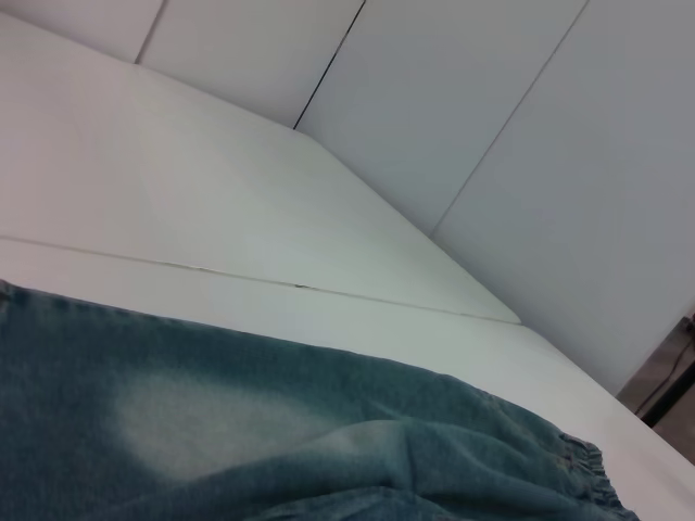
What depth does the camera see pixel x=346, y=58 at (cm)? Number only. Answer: 126.8
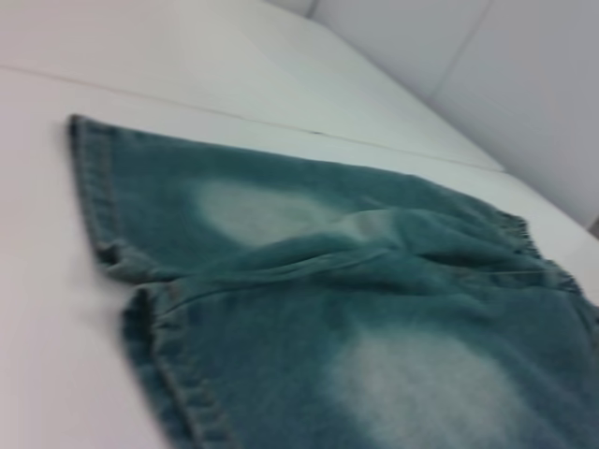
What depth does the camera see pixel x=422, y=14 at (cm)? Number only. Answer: 114.6
